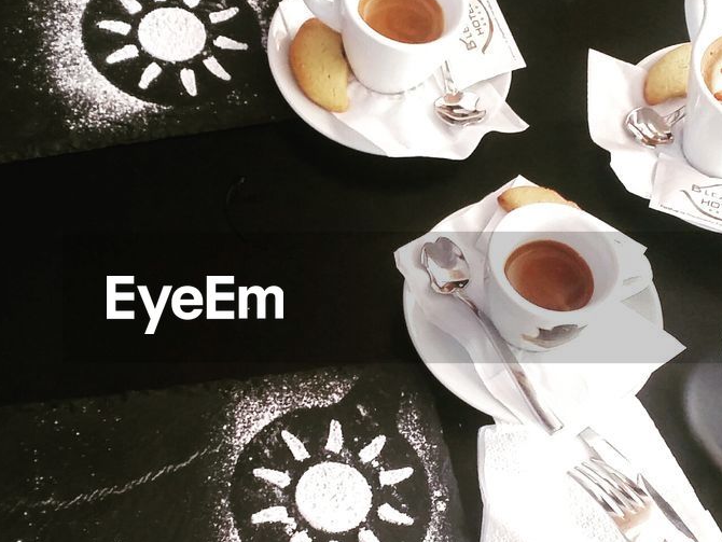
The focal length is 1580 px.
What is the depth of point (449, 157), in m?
0.762
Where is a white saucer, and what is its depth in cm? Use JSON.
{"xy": [461, 361], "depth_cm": 71.2}
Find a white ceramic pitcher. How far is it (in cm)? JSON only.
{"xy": [718, 117], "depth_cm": 74.2}
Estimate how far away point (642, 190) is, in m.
0.770
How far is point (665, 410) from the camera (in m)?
0.728
